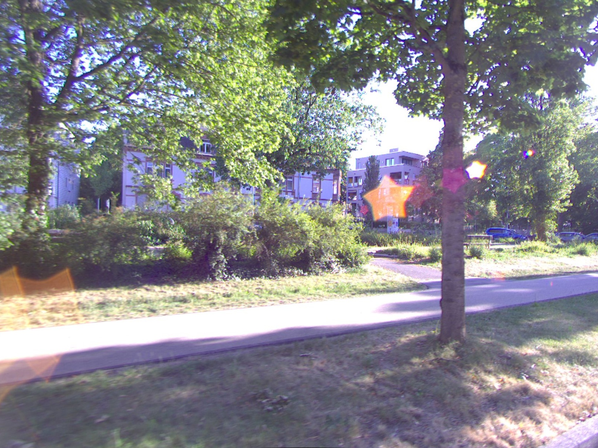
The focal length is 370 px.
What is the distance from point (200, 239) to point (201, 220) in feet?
1.25

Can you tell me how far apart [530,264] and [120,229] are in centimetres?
1301

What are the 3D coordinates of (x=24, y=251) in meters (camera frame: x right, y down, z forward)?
(-4.90, 0.48, 6.68)

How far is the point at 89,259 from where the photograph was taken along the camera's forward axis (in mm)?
7439

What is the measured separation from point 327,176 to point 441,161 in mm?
52637

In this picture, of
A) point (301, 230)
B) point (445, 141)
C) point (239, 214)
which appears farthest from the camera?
point (301, 230)

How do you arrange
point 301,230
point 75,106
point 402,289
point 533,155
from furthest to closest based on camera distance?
point 533,155 > point 301,230 > point 402,289 > point 75,106

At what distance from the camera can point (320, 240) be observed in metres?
9.82

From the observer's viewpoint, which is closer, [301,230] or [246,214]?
[246,214]

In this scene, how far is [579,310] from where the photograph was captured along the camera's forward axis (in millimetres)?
6139

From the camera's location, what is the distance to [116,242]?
7.23 meters

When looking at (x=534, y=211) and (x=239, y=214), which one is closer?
(x=239, y=214)

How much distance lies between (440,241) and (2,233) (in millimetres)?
6227

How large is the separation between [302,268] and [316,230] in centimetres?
131

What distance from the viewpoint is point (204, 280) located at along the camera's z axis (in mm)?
7323

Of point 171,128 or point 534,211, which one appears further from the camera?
point 534,211

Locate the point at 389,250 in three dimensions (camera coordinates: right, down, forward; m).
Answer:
(3.35, 0.93, 13.55)

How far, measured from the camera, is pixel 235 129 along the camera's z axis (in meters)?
8.70

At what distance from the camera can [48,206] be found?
722cm

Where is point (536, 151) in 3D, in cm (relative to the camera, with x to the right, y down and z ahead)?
(1978, -582, 3023)

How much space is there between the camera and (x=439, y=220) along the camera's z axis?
4.10m

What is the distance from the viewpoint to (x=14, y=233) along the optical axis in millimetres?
6590

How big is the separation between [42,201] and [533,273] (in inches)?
487
